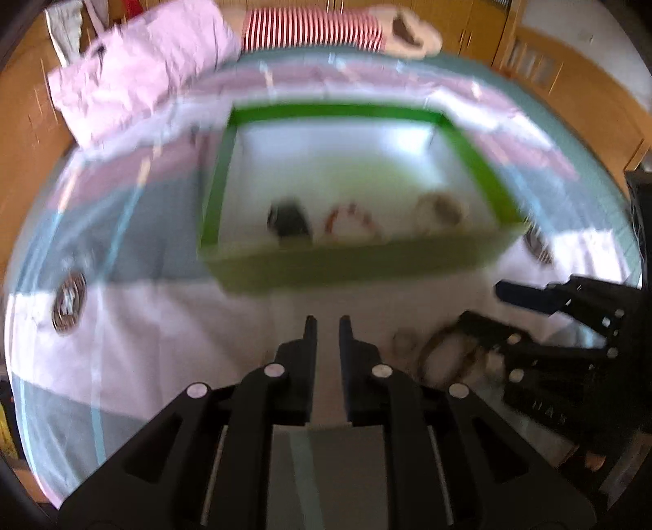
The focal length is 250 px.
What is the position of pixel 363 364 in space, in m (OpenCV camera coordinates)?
(0.014, 0.038, 0.085)

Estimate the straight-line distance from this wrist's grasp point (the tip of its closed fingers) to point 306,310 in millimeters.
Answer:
74

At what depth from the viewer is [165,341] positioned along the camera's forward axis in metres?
0.176

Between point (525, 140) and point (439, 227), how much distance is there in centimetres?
50.1

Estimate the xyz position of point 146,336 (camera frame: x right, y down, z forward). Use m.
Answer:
(-0.161, 0.069, 0.176)

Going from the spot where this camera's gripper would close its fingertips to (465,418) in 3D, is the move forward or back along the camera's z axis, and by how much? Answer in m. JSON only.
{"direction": "back", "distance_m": 0.078}

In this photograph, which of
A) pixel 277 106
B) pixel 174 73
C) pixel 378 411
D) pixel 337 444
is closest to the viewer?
pixel 378 411

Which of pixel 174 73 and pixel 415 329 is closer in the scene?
pixel 415 329

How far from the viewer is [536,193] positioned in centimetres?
31.6

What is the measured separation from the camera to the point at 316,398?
16.7 cm

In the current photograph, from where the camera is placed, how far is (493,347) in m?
0.109

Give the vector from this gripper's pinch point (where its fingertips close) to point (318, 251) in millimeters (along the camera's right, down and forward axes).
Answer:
(-4, -40, 28)

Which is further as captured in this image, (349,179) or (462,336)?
(349,179)

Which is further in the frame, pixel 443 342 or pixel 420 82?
pixel 420 82

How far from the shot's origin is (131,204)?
25.0 centimetres

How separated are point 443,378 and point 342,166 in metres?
0.255

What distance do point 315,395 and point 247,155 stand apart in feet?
0.926

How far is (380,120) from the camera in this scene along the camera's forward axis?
0.922ft

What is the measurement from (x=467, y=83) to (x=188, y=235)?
826 millimetres

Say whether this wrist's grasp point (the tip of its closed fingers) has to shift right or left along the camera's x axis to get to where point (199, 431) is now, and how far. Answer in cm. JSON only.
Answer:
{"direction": "left", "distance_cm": 3.4}

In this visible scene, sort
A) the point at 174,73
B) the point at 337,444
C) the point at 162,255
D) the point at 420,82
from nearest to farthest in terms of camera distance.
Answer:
the point at 337,444 → the point at 162,255 → the point at 174,73 → the point at 420,82

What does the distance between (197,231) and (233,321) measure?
10.5cm

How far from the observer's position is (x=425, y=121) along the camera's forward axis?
28.5 cm

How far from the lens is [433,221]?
25.1 cm

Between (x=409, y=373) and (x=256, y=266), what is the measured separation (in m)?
0.144

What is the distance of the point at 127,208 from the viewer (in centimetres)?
24.7

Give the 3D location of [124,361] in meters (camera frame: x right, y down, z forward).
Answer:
(-0.184, 0.093, 0.160)
